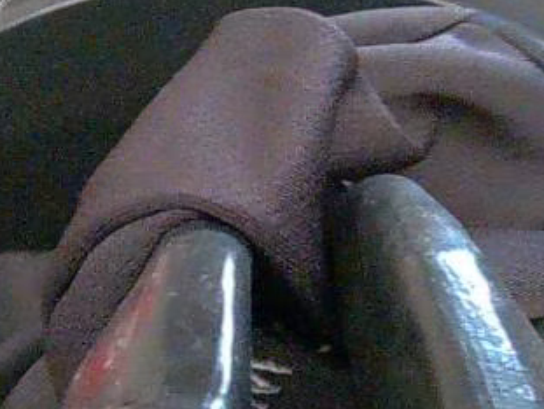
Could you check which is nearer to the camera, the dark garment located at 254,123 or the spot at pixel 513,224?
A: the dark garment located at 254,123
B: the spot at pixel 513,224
A
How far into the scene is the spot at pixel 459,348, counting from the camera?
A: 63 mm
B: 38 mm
A
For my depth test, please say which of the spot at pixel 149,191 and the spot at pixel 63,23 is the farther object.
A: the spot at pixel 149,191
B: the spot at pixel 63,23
B
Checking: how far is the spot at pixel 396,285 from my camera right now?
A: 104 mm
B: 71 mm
B
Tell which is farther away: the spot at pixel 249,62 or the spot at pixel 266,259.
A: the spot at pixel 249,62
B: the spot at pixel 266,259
A
